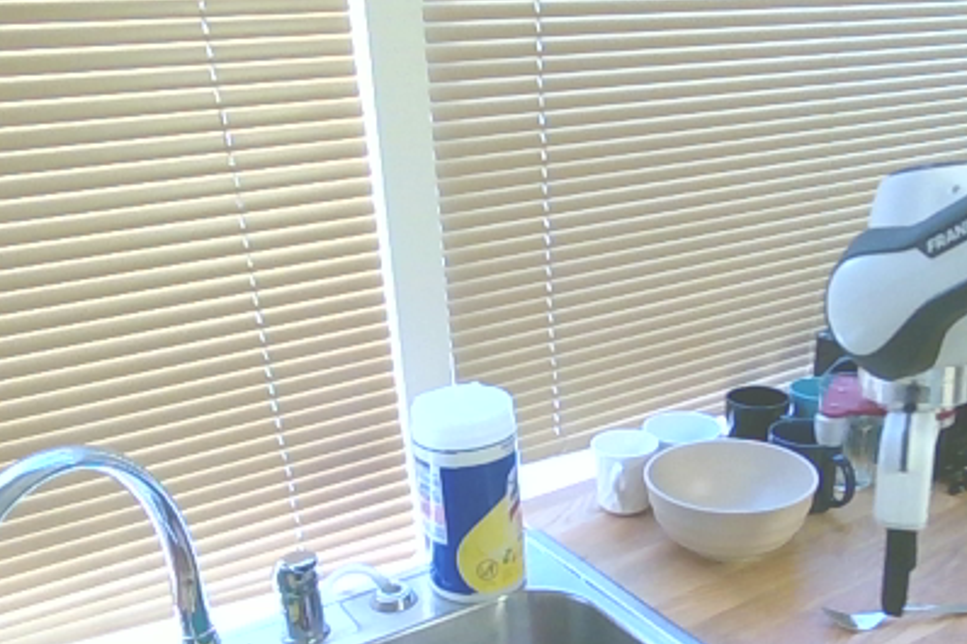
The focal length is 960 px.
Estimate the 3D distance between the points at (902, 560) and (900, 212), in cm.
26.6
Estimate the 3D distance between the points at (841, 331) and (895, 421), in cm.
12.3
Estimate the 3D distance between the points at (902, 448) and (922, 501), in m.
0.043
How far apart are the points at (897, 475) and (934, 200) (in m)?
0.195
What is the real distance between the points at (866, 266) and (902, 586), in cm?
29.5
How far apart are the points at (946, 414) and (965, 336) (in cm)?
15.6
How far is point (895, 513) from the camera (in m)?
0.700
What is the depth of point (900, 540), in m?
0.747
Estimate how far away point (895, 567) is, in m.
0.761
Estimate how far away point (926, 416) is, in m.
0.711
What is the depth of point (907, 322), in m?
0.576
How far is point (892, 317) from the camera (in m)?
0.583
